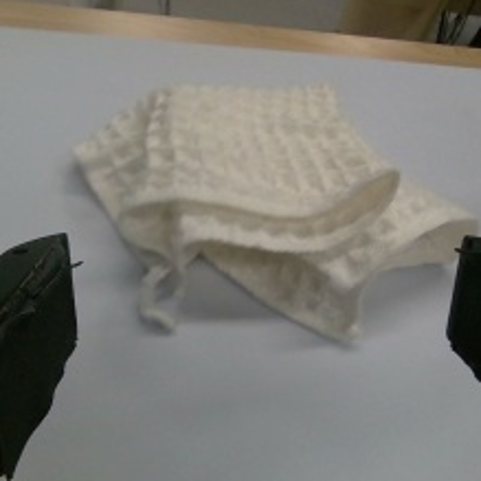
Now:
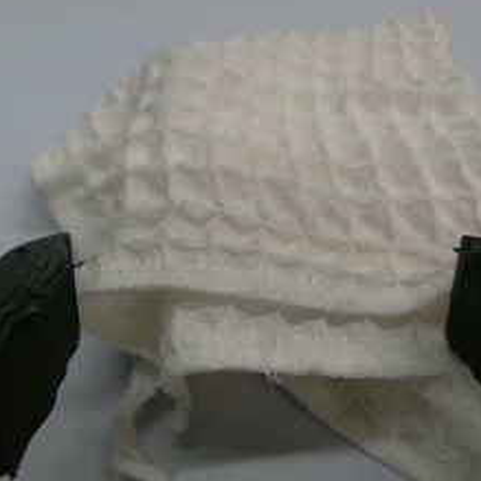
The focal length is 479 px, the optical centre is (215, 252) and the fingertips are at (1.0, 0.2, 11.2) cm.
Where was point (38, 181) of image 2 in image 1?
[81, 160]
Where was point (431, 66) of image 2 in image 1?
[324, 114]
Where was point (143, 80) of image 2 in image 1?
[152, 103]
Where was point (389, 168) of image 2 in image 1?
[297, 159]
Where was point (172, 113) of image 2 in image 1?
[173, 120]
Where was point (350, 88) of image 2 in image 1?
[276, 122]
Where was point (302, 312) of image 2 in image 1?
[250, 219]
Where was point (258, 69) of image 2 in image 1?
[220, 105]
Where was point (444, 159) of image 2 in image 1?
[327, 158]
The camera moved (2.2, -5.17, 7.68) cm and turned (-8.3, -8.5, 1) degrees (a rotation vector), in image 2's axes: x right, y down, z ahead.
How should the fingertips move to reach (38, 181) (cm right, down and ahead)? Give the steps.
In image 1: (81, 160)
Lens distortion: small
With the camera's turn undone = (81, 160) rotated by (8.3, 8.5, -1) degrees = (149, 91)
Shift in x = 149 - 38 = 111 px
Pixels from centre = 149 - 215 = -66 px
Depth = (focal length × move right - pixels from centre × move ahead) / shift = (479 × 2.2 - (-66) × 7.68) / 111 = (1053.8 - (-506.88)) / 111 = 1560.68 / 111 = 14.1 cm
Right of the camera = (x - centre x) × depth / focal length = (38 - 215) × 14.1 / 479 = -5.2 cm
Down from the camera = (y - centre y) × depth / focal length = (181 - 252) × 14.1 / 479 = -2.1 cm
Offset = (right, down, depth) - fingertips = (-5.2, -2.1, 14.1) - (1.0, 0.2, 11.2) = (-6.2, -2.3, 2.9) cm
Would the fingertips close on that exact spot? no
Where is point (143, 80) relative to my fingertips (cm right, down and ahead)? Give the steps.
In image 1: (152, 103)
Lens distortion: small
With the camera's turn undone = (152, 103) rotated by (8.3, 8.5, -1) degrees = (219, 25)
Shift in x = 219 - 143 = 76 px
Pixels from centre = 219 - 215 = 4 px
Depth = (focal length × move right - pixels from centre × move ahead) / shift = (479 × 2.2 - 4 × 7.68) / 76 = (1053.8 - 30.72) / 76 = 1023.08 / 76 = 13.5 cm
Right of the camera = (x - centre x) × depth / focal length = (143 - 215) × 13.5 / 479 = -2.0 cm
Down from the camera = (y - centre y) × depth / focal length = (80 - 252) × 13.5 / 479 = -4.8 cm
Offset = (right, down, depth) - fingertips = (-2.0, -4.8, 13.5) - (1.0, 0.2, 11.2) = (-3.0, -5.0, 2.3) cm
Would the fingertips close on that exact spot? no
